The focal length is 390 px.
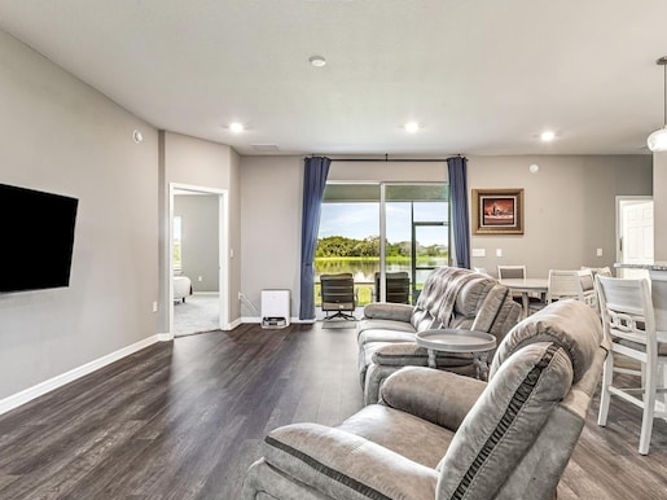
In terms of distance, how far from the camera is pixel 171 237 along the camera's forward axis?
5425mm

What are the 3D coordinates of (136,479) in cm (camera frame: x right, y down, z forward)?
(-102, 119, 211)

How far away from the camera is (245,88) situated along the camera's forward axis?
3927 millimetres

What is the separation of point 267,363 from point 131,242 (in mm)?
2164

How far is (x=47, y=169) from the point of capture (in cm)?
344

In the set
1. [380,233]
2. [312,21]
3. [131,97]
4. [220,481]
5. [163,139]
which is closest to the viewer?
[220,481]

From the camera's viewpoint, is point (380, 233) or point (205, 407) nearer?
point (205, 407)

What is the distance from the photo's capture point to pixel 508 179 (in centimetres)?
654

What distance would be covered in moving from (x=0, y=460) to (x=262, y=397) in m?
1.59

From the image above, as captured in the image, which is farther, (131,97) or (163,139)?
(163,139)

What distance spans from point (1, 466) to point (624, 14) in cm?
473

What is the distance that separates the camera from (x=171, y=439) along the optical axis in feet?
8.35

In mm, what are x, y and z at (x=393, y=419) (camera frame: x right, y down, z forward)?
(249, 697, 1627)

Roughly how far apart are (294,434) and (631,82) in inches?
173

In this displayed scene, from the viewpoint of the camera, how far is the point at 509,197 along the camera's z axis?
6516 millimetres

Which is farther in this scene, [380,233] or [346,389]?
[380,233]

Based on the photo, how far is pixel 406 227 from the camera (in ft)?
22.0

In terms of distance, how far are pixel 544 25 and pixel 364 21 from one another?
1.28 meters

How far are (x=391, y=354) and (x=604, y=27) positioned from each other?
276cm

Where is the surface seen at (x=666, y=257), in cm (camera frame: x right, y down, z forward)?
(435, 9, 494)

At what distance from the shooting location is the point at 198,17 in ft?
8.98

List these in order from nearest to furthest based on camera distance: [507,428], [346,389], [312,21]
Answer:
[507,428] < [312,21] < [346,389]

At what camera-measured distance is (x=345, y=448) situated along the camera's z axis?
1.11m
